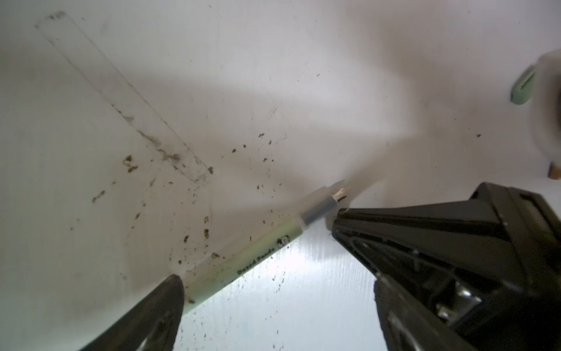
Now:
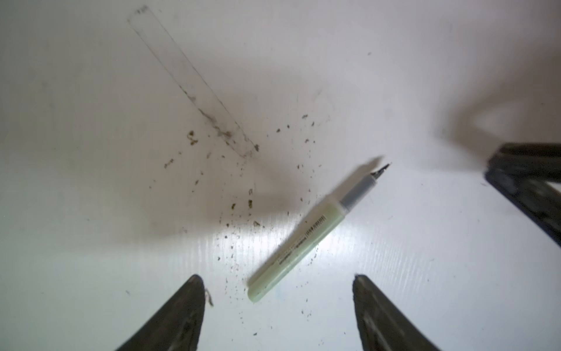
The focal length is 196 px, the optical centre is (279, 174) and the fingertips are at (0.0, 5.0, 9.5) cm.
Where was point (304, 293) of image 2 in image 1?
[274, 325]
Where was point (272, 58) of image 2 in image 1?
[223, 77]
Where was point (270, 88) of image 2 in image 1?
[222, 106]
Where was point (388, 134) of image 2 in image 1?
[343, 151]
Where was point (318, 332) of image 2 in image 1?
out of view
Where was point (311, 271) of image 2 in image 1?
[279, 298]
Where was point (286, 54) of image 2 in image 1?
[237, 73]
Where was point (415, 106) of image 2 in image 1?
[364, 124]
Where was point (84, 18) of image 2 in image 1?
out of view
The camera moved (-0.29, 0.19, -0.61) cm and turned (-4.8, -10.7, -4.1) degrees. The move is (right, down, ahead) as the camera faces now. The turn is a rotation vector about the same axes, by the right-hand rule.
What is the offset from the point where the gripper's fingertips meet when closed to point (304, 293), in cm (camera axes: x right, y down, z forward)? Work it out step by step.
In image 1: (274, 325)
Lens distortion: small
With the camera's turn undone = (274, 325) rotated by (4.8, 10.7, 4.1) degrees = (300, 302)
Parallax in y = 302 - 293 = 9 px, too small to triangulate
Estimated depth: about 14.2 cm
Right of the camera: about 1.8 cm
Down from the camera: about 8.1 cm
From the fingertips = (right, down, depth) - fingertips = (1.8, 8.1, 14.2) - (0.0, 5.0, 9.5) = (1.8, 3.1, 4.7) cm
Between the fingers? no
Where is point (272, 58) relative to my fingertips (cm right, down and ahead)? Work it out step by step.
In image 1: (223, 77)
Lens distortion: small
With the camera's turn undone = (223, 77) rotated by (4.8, 10.7, 4.1) degrees = (267, 57)
Parallax in x = 267 - 272 = -5 px, too small to triangulate
Estimated depth: about 10.8 cm
Right of the camera: about -0.4 cm
Down from the camera: about -6.0 cm
From the fingertips = (right, down, depth) - fingertips = (-0.4, -6.0, 10.8) - (0.0, 5.0, 9.5) = (-0.4, -11.0, 1.3) cm
Between the fingers? no
